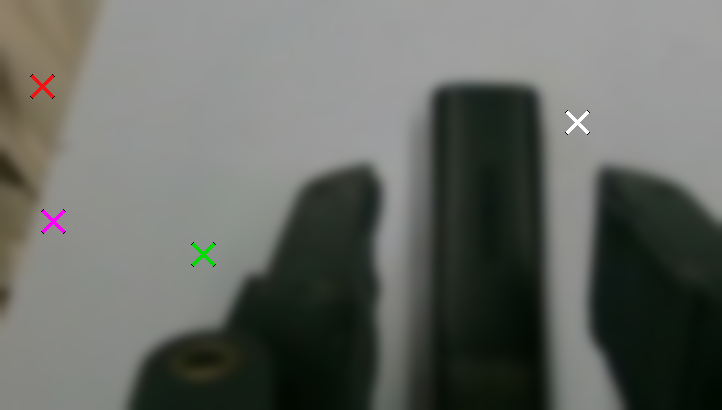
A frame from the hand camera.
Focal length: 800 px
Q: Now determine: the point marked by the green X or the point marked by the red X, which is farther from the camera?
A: the point marked by the red X
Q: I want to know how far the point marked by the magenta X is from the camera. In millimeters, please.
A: approximately 139 millimetres
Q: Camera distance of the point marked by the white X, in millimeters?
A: approximately 140 millimetres
